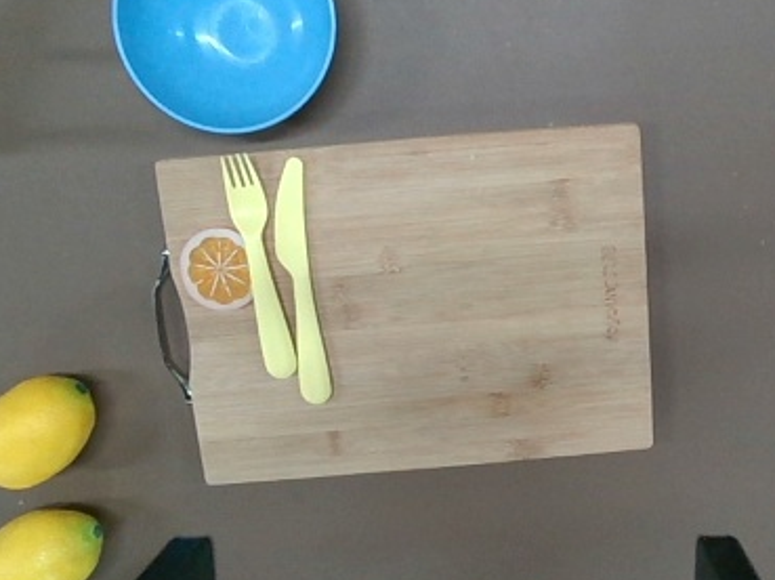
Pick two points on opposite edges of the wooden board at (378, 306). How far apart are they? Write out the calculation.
Real size ≈ 32.4 cm
Edge pixels: (185, 321), (646, 287)
Size in pixels = √((646 − 185)² + (321 − 287)²) = 462 px
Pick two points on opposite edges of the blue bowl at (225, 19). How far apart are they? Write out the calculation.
Real size ≈ 13.7 cm
Edge pixels: (112, 19), (337, 19)
Size in pixels = 337 − 112 = 225 px
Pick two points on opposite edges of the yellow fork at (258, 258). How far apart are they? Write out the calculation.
Real size ≈ 15.6 cm
Edge pixels: (238, 156), (282, 376)
Size in pixels = √((282 − 238)² + (376 − 156)²) = 224 px
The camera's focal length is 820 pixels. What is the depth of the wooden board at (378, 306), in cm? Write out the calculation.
Depth = focal length × real size ÷ size in pixels = 820 × 32.4 ÷ 462 = 57.5 cm
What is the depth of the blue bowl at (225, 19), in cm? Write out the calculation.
Depth = focal length × real size ÷ size in pixels = 820 × 13.7 ÷ 225 = 49.9 cm
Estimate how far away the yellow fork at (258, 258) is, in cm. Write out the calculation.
Depth = focal length × real size ÷ size in pixels = 820 × 15.6 ÷ 224 = 57.1 cm
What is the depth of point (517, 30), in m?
0.552
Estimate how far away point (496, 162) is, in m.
0.556
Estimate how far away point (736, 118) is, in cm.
56.9
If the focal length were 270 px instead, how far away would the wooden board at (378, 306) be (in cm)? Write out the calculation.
Depth = focal length × real size ÷ size in pixels = 270 × 32.4 ÷ 462 = 18.9 cm
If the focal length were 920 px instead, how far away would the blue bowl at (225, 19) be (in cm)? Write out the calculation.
Depth = focal length × real size ÷ size in pixels = 920 × 13.7 ÷ 225 = 56.0 cm
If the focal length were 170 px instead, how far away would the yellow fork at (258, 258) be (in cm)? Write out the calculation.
Depth = focal length × real size ÷ size in pixels = 170 × 15.6 ÷ 224 = 11.8 cm
